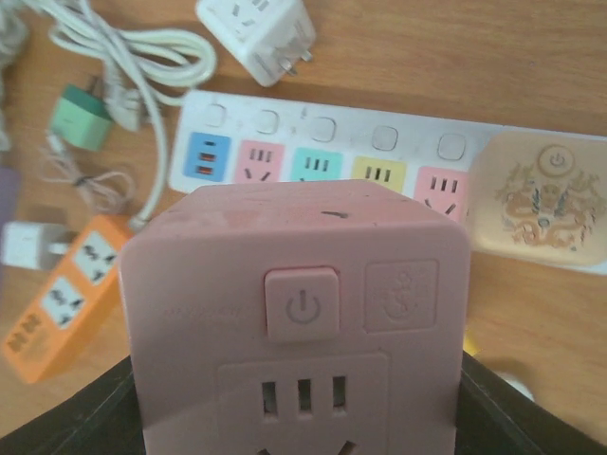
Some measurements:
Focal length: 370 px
Input: Need to know the nearer one: pixel column 93, row 277 or pixel column 66, row 66.
Output: Pixel column 93, row 277
Input: What is the depth value of pixel column 219, row 72 (cm)? Roughly is fine. Don't use digits.
Output: Thirty-one centimetres
Input: Pixel column 410, row 280 from pixel column 408, row 25, distance (cm)? Roughly is fine. Don't use digits.
Output: Twenty-seven centimetres
Input: What's the camera's distance to pixel column 425, row 191 (cm)? Roughly is fine. Don't use digits.
Output: Twenty-four centimetres
Input: Which one's nearer, pixel column 236, row 30 or pixel column 410, row 280?
Output: Pixel column 410, row 280
